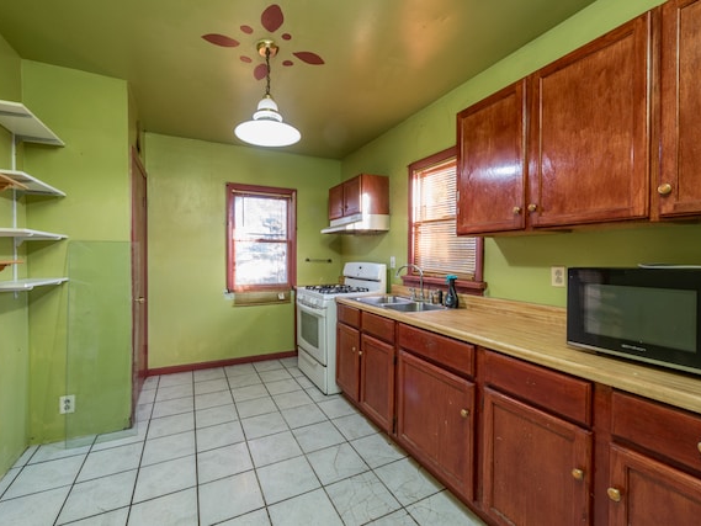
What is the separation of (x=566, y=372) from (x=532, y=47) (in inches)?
74.8

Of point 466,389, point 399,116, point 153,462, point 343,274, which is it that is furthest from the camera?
point 343,274

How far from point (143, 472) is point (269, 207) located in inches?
112

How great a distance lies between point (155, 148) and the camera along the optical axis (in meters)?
3.31

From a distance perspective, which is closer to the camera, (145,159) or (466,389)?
(466,389)

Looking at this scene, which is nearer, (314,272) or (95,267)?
(95,267)

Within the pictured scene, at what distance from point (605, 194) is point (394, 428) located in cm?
176

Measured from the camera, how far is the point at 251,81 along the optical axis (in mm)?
2361

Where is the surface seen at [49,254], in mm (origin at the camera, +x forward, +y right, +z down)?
(2101, -2054, -59)

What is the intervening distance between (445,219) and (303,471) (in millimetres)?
2048

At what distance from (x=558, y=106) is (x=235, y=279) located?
3343mm

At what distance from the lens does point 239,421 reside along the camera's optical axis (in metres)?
2.47

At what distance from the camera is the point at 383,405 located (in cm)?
225

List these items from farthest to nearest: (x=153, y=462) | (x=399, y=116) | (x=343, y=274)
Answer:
(x=343, y=274) → (x=399, y=116) → (x=153, y=462)

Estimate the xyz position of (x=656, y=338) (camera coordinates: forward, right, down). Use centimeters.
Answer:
(111, 102, 25)

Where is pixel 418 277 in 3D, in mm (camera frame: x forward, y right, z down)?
(2903, 599, 133)

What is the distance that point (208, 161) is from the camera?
355 cm

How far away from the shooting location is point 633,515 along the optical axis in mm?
1017

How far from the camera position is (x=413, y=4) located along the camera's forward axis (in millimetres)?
1653

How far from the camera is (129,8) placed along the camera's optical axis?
1.64 meters

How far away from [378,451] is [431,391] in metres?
0.68

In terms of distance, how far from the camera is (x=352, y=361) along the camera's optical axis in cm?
264

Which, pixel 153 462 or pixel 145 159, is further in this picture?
pixel 145 159
